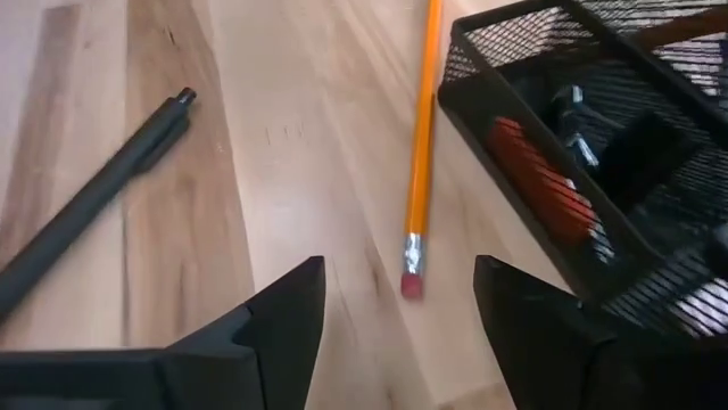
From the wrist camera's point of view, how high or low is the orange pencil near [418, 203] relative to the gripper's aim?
1 cm up
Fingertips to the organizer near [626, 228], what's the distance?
around 6 cm
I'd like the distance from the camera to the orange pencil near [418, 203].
around 14 cm
